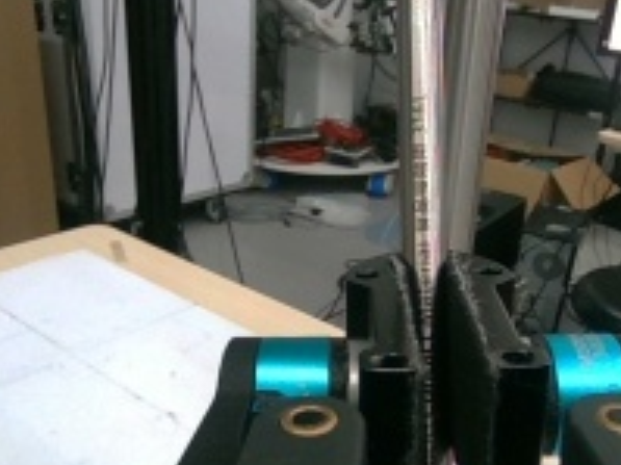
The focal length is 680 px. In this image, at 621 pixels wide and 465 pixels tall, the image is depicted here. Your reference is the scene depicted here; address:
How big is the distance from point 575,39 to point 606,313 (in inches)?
85.14

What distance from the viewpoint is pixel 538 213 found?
1.871m

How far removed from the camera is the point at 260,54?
3.212 m

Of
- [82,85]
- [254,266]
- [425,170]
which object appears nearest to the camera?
[425,170]

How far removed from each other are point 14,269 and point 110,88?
1391 millimetres

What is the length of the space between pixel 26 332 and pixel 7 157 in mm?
1601

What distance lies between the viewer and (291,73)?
331.2cm

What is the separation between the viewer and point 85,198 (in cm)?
209.4

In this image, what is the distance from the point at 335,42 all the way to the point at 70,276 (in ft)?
8.576

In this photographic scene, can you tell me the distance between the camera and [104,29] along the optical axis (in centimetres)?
200.4

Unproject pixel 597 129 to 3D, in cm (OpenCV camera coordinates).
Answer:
(120.0, -42.8, 279.7)

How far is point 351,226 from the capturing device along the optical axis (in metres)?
2.802

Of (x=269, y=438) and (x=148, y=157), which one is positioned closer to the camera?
(x=269, y=438)

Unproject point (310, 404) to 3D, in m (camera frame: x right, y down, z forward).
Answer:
(0.000, 0.018, 0.071)

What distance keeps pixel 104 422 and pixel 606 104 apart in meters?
2.663

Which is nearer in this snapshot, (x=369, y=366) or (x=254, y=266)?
(x=369, y=366)

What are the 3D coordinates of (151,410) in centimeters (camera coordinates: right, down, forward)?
(-11.6, 13.1, 49.7)

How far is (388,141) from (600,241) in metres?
1.113

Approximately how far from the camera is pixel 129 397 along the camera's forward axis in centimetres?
51.1

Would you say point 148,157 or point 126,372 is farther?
point 148,157

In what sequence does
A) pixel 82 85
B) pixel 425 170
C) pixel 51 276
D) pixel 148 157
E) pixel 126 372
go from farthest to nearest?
1. pixel 82 85
2. pixel 148 157
3. pixel 51 276
4. pixel 126 372
5. pixel 425 170

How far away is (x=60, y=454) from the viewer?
451mm

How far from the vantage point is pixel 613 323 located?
3.598 feet
